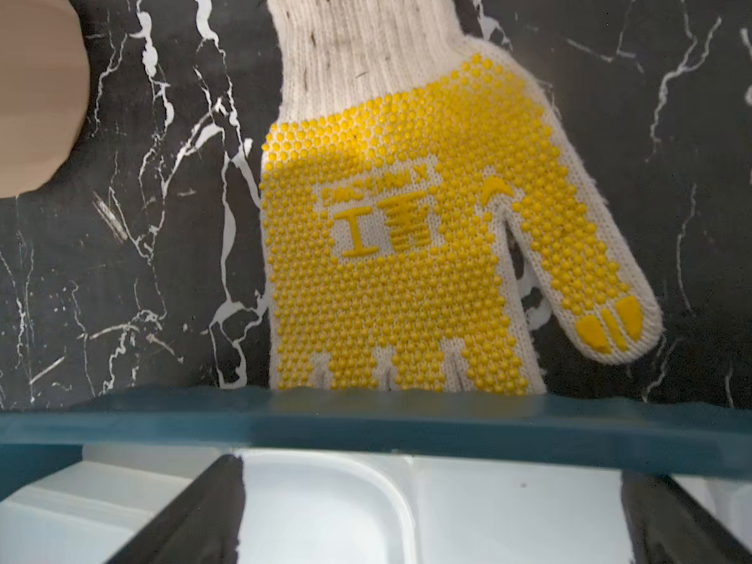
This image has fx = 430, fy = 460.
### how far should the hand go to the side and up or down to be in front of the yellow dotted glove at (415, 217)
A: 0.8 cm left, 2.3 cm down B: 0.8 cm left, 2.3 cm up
B

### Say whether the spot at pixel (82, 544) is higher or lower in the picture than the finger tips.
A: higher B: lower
B

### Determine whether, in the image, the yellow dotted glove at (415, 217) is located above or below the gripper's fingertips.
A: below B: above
B

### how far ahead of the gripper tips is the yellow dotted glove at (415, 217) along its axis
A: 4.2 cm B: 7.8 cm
B

